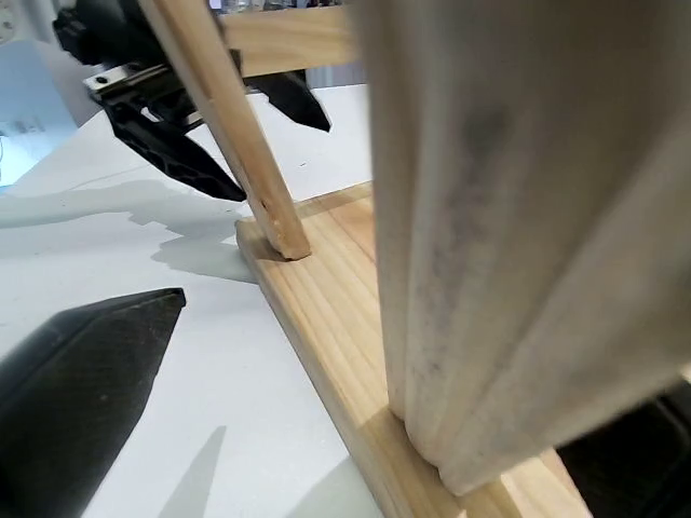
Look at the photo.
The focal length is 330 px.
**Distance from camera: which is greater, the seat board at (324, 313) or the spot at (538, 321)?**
the seat board at (324, 313)

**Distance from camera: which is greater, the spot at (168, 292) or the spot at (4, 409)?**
the spot at (168, 292)

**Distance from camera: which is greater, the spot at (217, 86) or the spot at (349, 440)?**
the spot at (217, 86)

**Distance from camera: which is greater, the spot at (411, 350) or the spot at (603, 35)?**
the spot at (411, 350)

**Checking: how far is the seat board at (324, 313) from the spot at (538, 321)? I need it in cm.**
approximately 14.6cm

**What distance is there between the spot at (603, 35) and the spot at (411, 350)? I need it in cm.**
approximately 5.7cm

